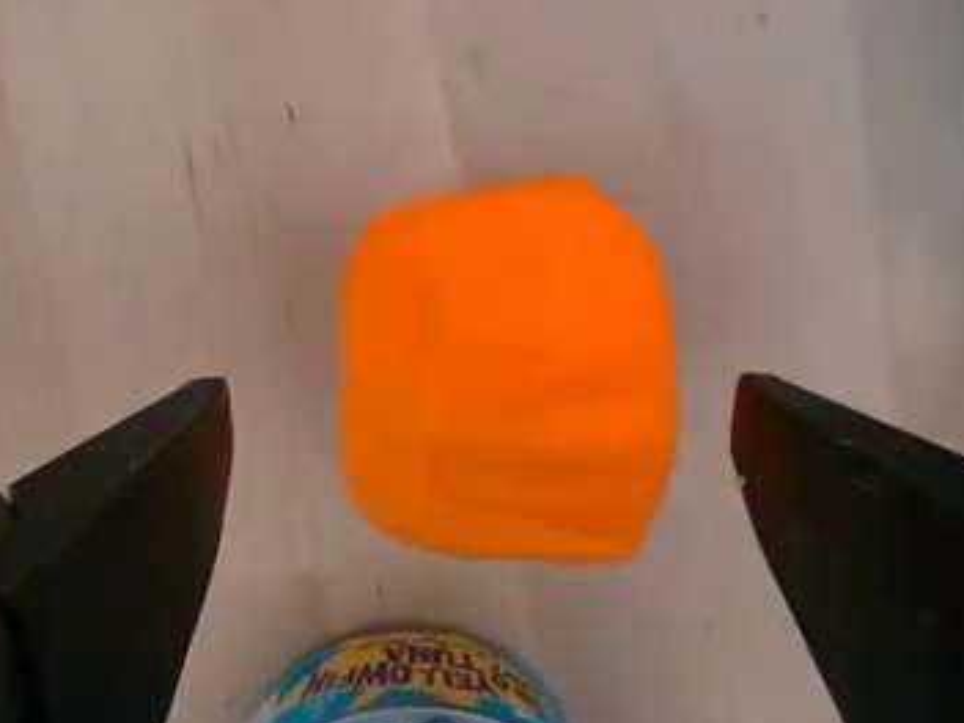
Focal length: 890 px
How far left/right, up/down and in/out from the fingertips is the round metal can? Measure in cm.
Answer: 1.1 centimeters to the left / 9.4 centimeters down / 4.6 centimeters forward
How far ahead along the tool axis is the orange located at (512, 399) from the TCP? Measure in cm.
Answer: 3.2 centimeters
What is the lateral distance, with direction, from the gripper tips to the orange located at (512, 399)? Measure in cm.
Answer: 0.6 centimeters to the right
